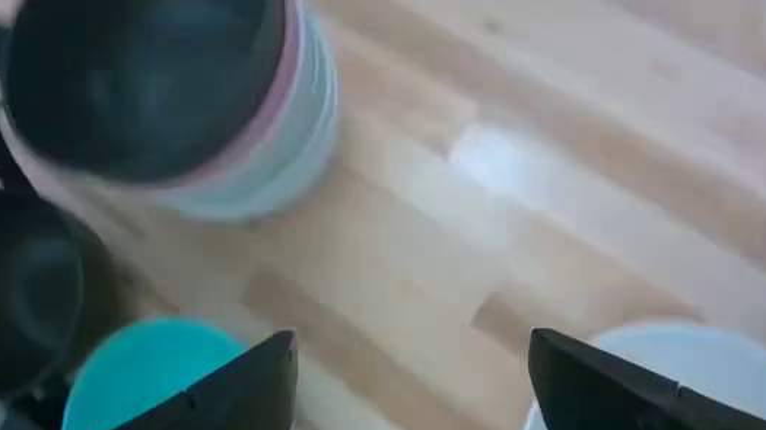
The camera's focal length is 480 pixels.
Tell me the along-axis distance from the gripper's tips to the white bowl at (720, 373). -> 12.6 centimetres.
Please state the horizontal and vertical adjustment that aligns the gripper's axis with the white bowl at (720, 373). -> Right: 18.5 centimetres, down: 9.2 centimetres.
